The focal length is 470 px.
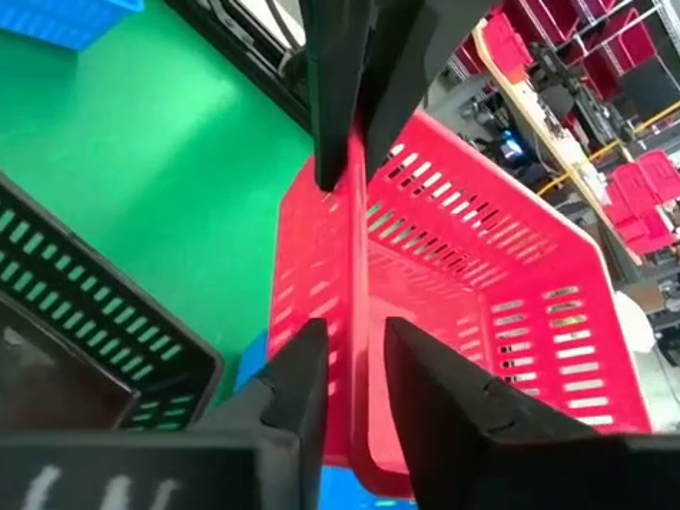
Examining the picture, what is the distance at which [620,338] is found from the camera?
0.21 metres

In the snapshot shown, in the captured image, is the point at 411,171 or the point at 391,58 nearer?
the point at 391,58

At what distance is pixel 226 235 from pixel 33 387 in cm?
15.5

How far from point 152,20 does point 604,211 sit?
2.63 m

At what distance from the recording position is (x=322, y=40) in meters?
0.10

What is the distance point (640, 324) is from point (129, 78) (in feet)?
10.46

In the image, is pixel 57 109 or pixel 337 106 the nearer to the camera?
pixel 337 106

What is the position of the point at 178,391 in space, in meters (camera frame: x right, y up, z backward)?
(-0.073, -0.062, -0.205)

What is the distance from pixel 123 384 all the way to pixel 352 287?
168 millimetres

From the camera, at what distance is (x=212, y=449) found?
34mm

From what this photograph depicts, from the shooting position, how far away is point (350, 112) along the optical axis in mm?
111

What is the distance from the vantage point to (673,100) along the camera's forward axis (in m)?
3.35

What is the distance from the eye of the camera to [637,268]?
3.06m

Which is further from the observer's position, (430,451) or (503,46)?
(503,46)

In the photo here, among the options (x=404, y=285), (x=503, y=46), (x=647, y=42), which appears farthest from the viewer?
(x=647, y=42)

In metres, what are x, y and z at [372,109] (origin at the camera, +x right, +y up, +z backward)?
(0.008, 0.036, -0.116)

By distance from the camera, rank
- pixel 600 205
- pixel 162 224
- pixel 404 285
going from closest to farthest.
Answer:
pixel 404 285
pixel 162 224
pixel 600 205

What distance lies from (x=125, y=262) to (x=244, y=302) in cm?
8.2

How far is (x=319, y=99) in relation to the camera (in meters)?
0.11

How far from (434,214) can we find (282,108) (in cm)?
28.8

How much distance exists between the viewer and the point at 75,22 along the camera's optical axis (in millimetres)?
260

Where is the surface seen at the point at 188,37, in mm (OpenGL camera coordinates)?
(-129, 184, -386)

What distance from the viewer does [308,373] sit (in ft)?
0.24
